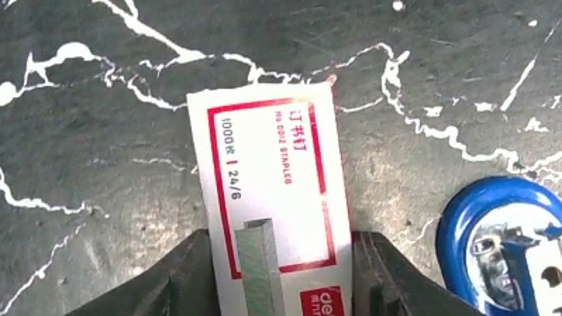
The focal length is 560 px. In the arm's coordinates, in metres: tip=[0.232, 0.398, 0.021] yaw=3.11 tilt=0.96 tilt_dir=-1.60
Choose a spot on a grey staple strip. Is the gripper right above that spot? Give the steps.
Grey staple strip: at (257, 251)
Going straight down, the gripper lands at: (286, 241)
Offset right in the picture ≈ -0.007 m
Offset up in the picture ≈ -0.002 m
Picture right, in the arm's axes = (cos(yaw), sin(yaw)) = (cos(3.11), sin(3.11)) = (-1.000, 0.032)
Picture up, in the arm's axes = (-sin(yaw), cos(yaw)) = (-0.032, -1.000)
Move = offset right * picture right + offset up * picture up = -0.007 * (-1.000, 0.032) + (-0.002) * (-0.032, -1.000) = (0.007, 0.002) m
Target = tip + move = (0.232, 0.398) + (0.007, 0.002) = (0.239, 0.400) m
Length of the move = sqrt(0.007^2 + 0.002^2) = 0.007 m
Lined up (within 0.02 m)? 0.007 < 0.02, so yes
